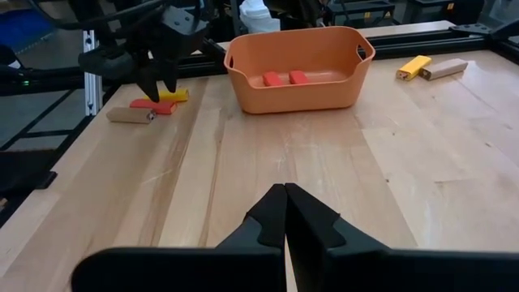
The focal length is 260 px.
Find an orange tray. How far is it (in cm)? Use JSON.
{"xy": [314, 51], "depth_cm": 44.9}
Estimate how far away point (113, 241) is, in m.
0.255
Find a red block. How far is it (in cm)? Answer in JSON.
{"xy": [165, 108], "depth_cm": 41.9}
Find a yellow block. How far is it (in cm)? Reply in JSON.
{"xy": [408, 72], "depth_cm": 42.4}
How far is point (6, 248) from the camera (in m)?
0.260
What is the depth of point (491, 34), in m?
0.469
